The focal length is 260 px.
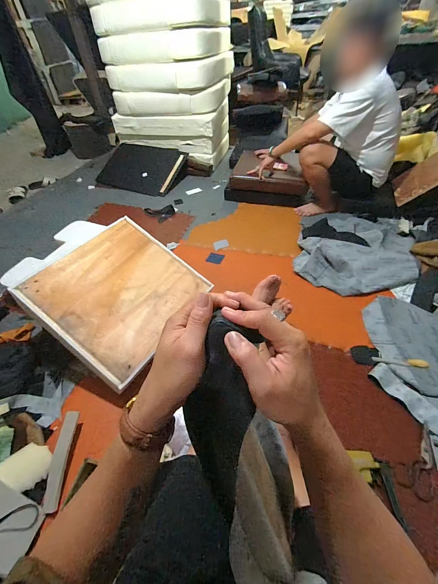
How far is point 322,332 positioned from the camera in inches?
41.75

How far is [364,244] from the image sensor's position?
4.506ft

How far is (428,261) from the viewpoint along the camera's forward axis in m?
1.186

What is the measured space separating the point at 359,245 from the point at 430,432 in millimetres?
824

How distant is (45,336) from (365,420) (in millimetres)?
1219

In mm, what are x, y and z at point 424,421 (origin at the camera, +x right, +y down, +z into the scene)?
(623, 391, 849)

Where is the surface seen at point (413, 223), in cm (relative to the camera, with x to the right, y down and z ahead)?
(106.2, -38.0, 145.4)

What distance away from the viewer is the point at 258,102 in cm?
228.4

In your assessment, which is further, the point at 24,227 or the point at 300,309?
the point at 24,227

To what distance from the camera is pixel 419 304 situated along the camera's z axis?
3.798ft

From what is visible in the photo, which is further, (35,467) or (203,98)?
(203,98)

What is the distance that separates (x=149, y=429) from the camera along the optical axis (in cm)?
28.0

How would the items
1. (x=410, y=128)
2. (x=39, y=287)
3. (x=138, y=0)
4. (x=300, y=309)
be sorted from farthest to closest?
1. (x=410, y=128)
2. (x=138, y=0)
3. (x=300, y=309)
4. (x=39, y=287)

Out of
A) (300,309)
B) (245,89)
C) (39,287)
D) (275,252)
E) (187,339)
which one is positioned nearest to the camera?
(187,339)

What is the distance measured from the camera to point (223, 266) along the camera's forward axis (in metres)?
1.228

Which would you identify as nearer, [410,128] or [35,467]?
[35,467]

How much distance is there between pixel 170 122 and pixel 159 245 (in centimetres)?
134.3

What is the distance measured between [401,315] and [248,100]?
2.249 meters

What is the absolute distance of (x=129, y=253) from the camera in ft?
3.526

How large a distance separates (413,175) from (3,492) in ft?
7.201

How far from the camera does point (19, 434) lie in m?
0.788

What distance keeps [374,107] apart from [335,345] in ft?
3.776

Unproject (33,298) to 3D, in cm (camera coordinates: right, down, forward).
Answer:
(-63.5, 1.9, 87.7)
